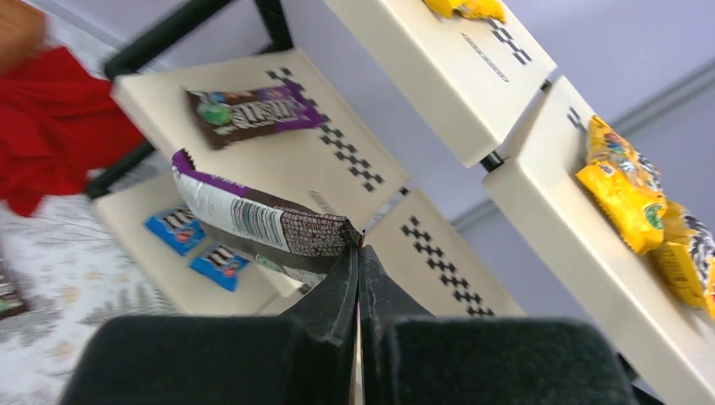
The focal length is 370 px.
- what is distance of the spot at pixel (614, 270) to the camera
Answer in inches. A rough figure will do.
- It's 7in away.
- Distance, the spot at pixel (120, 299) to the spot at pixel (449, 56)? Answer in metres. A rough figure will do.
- My estimate is 0.44m.
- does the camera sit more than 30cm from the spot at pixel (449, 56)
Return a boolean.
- false
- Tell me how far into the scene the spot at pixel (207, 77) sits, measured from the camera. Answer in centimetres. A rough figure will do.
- Close to 36cm.
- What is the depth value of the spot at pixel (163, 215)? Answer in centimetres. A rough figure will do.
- Roughly 46cm.
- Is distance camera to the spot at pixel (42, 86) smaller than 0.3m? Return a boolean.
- false
